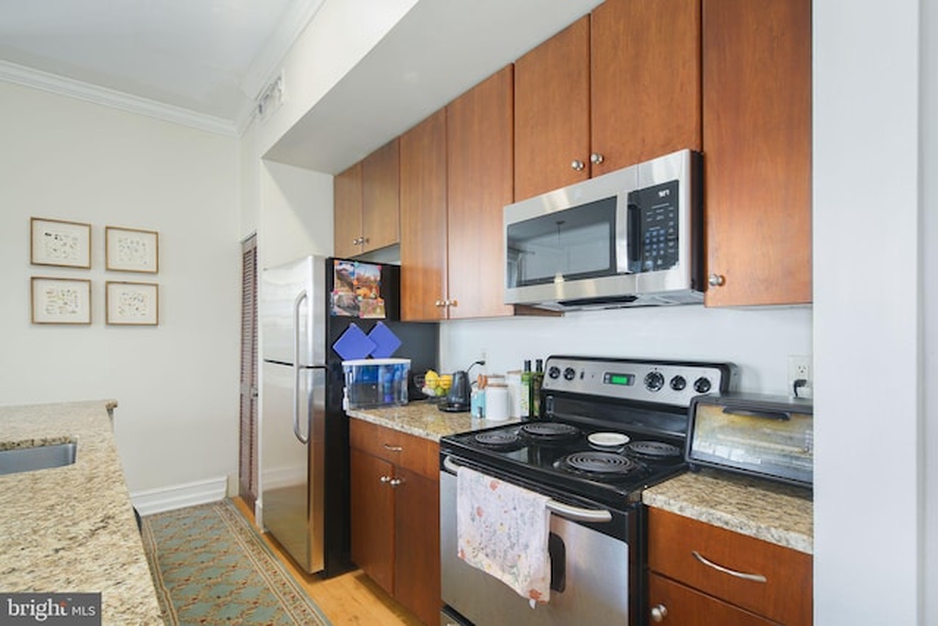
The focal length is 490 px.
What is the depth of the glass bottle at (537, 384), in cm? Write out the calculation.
Edges: (539, 358), (534, 417)
Real size ≈ 26.2 cm
Size in pixels = √((539 − 534)² + (417 − 358)²) = 59 px
Depth = focal length × real size / size in pixels = 490 × 26.2 / 59 = 217.6 cm
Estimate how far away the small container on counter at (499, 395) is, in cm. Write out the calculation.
Edges: (496, 376), (498, 421)
Real size ≈ 20.0 cm
Size in pixels = √((498 − 496)² + (421 − 376)²) = 45 px
Depth = focal length × real size / size in pixels = 490 × 20.0 / 45 = 217.8 cm
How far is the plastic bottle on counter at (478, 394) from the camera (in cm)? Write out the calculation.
Edges: (480, 374), (478, 419)
Real size ≈ 20.6 cm
Size in pixels = √((480 − 478)² + (419 − 374)²) = 45 px
Depth = focal length × real size / size in pixels = 490 × 20.6 / 45 = 224.3 cm
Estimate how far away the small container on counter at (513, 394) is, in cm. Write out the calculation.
Edges: (514, 370), (512, 418)
Real size ≈ 21.5 cm
Size in pixels = √((514 − 512)² + (418 − 370)²) = 48 px
Depth = focal length × real size / size in pixels = 490 × 21.5 / 48 = 219.5 cm
